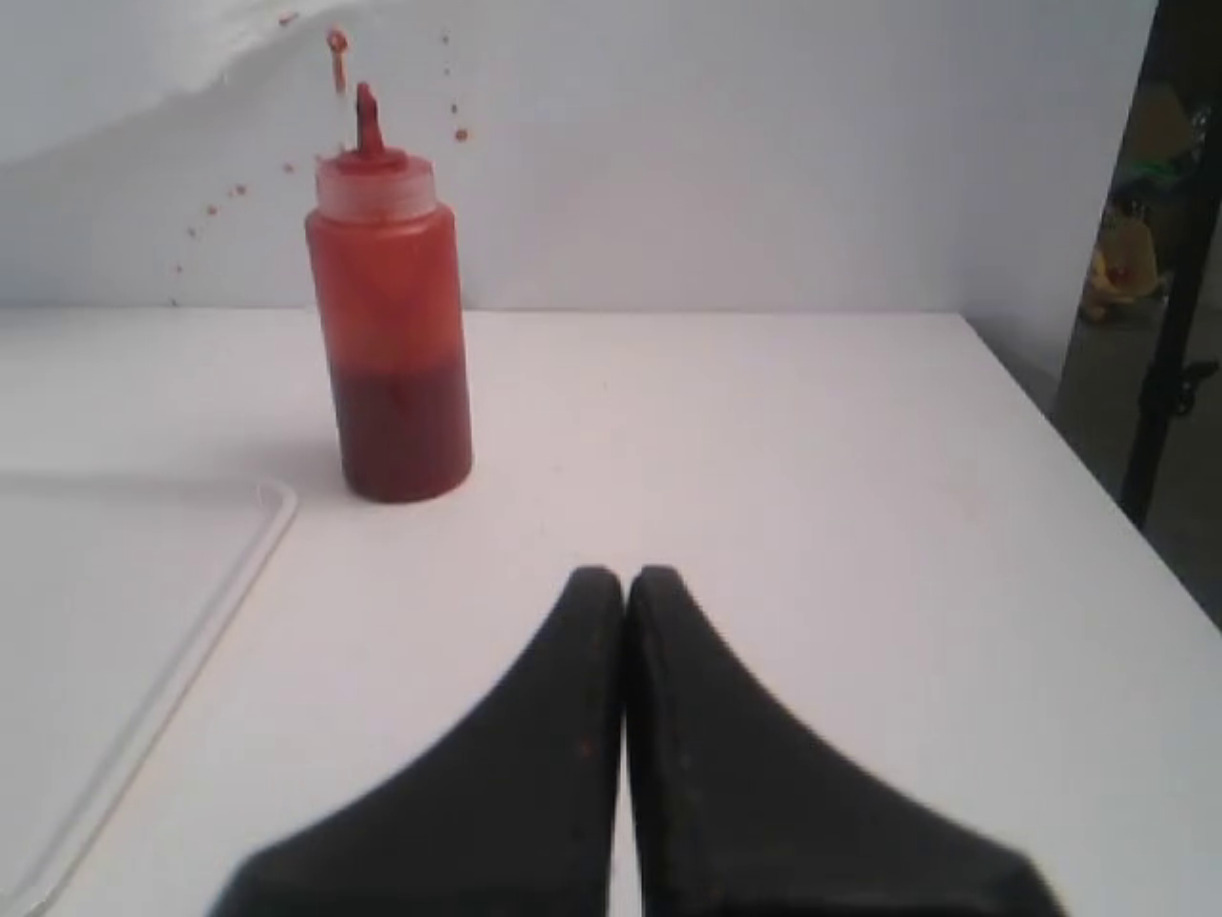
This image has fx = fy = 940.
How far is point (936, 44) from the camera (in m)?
0.636
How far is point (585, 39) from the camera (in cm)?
64.4
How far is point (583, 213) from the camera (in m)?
0.708
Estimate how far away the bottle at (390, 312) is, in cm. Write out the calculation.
Real size ≈ 20.8 cm
Opposite edges: (362, 82), (414, 501)
Apparent size = √((414 - 362)² + (501 - 82)²) = 422 px
Depth = focal length × real size / apparent size = 940 × 20.8 / 422 = 46.3 cm
